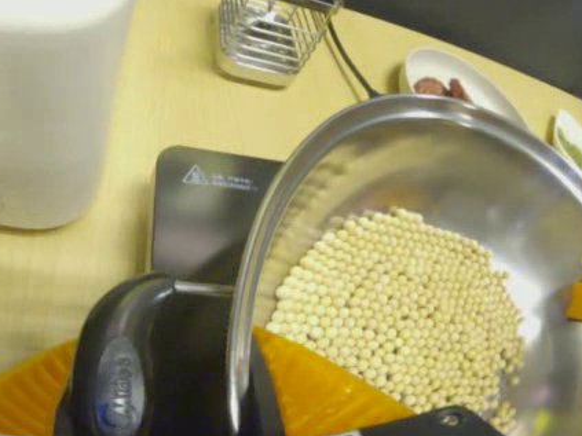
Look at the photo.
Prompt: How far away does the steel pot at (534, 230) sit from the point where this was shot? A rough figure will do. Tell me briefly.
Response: Depth: 27 cm.

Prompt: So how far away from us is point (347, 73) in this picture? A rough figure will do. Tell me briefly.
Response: 44 cm from the camera.

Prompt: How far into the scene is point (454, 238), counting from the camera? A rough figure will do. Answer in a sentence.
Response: I'd estimate 27 cm.

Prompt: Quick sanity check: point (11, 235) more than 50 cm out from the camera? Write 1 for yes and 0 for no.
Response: 0

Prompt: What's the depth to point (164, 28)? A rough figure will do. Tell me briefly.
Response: 35 cm from the camera.

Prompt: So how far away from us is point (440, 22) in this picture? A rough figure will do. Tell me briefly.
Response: 60 cm, roughly.

